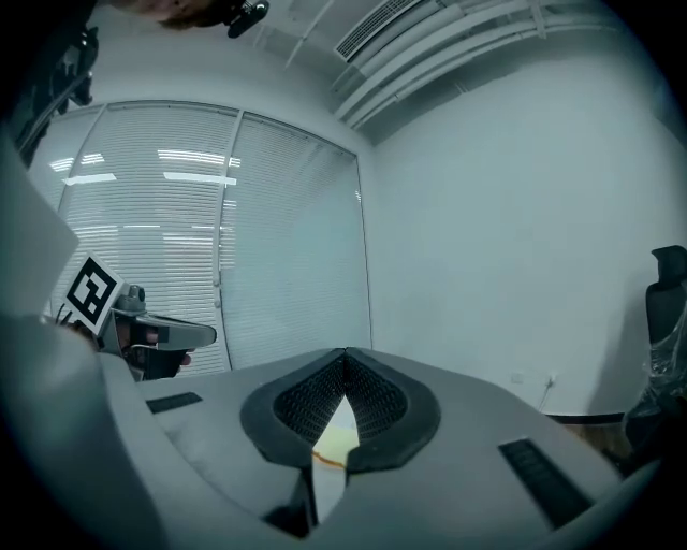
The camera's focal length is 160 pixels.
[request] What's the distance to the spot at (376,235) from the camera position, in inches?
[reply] Roughly 54.1 inches
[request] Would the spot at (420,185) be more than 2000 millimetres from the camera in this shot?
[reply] No
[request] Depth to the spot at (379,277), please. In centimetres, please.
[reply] Roughly 135.9 centimetres
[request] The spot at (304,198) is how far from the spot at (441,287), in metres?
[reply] Roughly 1.112 metres
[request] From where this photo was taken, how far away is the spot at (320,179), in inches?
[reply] Roughly 43.4 inches
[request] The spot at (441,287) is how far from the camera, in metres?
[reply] Roughly 1.008 metres
